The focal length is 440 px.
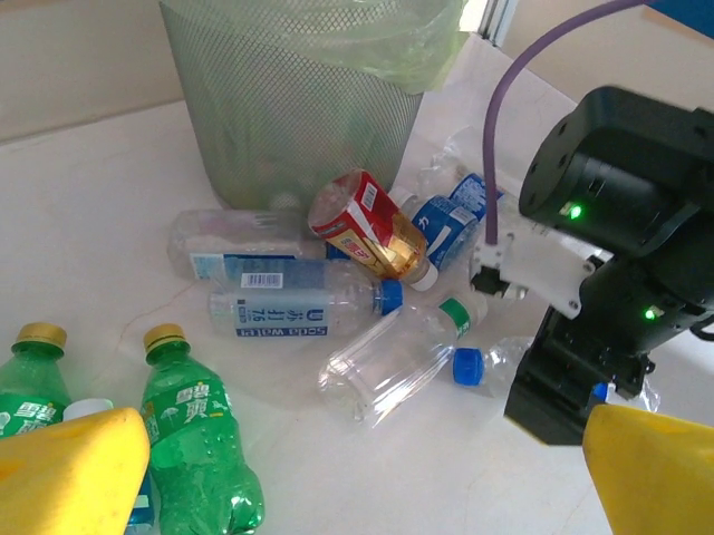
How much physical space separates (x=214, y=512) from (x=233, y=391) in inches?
4.21

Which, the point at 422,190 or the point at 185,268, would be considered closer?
the point at 185,268

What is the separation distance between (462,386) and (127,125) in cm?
48.9

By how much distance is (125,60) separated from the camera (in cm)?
53.3

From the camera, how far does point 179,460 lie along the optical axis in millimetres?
269

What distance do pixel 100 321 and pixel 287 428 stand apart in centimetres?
18.7

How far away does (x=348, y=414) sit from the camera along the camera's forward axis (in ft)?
1.116

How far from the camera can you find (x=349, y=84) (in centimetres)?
30.9

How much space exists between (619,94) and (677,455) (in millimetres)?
180

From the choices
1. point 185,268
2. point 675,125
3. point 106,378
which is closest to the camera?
point 675,125

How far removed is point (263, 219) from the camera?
40.7 cm

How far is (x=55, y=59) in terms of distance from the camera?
1.610 feet

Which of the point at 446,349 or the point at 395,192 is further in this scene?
the point at 395,192

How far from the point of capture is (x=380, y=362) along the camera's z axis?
330mm

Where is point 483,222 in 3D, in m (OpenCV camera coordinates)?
(0.127, -0.045, 0.442)

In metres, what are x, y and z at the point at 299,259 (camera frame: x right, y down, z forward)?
(-0.051, -0.007, 0.387)

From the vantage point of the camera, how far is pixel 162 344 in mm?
326
